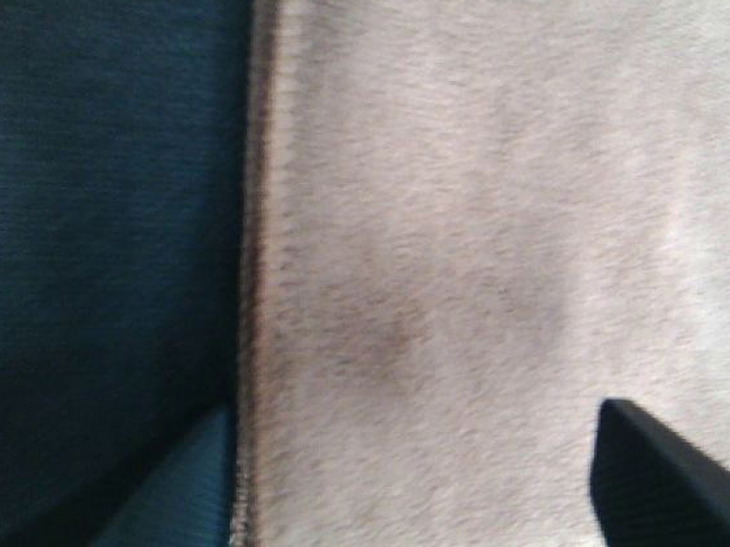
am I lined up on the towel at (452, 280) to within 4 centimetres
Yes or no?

yes

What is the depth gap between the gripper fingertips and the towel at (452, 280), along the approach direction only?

~1.9 centimetres

